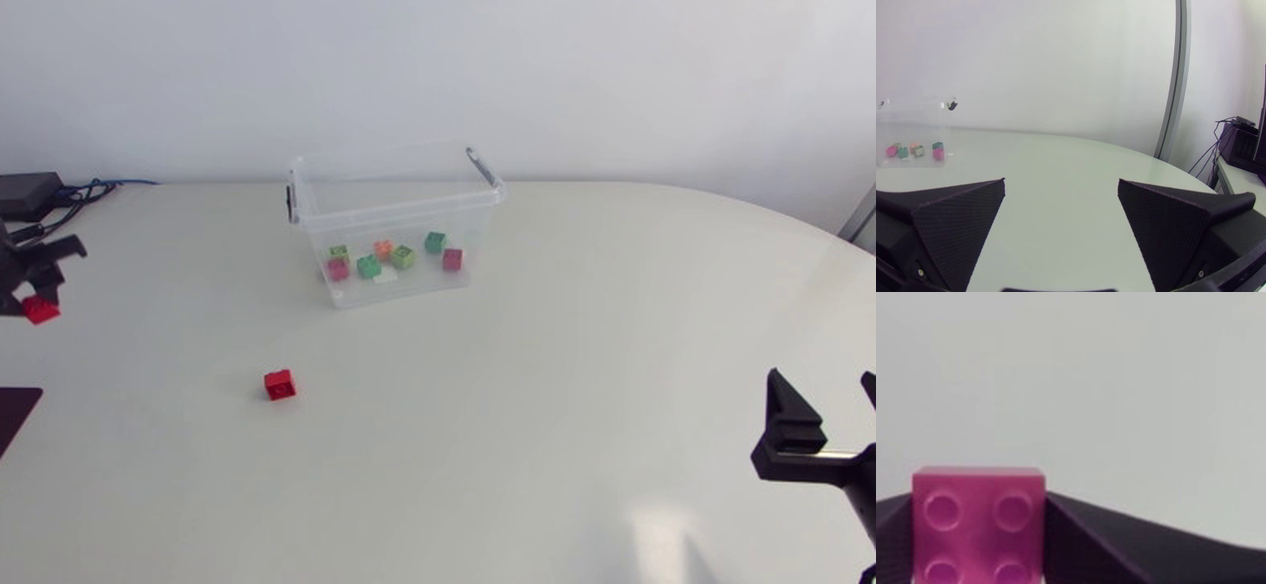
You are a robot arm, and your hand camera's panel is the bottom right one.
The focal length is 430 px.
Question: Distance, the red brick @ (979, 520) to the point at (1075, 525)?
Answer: 29 millimetres

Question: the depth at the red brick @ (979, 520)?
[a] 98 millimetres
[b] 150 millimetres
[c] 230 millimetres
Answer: [a]

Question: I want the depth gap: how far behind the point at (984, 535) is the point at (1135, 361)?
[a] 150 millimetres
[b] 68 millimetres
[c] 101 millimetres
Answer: [a]

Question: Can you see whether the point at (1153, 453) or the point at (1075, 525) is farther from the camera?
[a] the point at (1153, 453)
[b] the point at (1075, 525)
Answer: [a]

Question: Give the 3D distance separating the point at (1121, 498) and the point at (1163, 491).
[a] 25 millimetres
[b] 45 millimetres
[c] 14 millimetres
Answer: [a]

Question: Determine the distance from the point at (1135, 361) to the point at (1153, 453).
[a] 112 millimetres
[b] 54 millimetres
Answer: [b]

